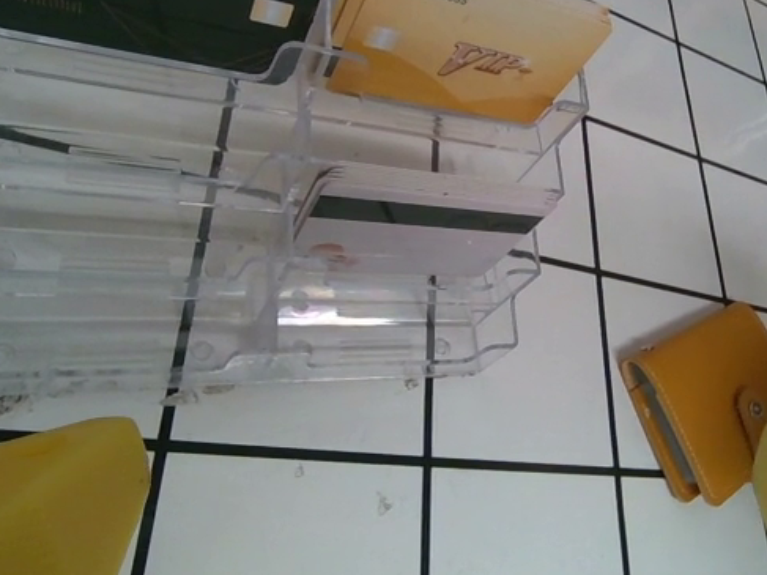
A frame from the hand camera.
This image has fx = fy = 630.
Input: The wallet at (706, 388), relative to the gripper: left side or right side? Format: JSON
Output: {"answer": "right"}
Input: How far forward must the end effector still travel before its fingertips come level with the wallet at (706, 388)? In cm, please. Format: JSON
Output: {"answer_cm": 17.5}
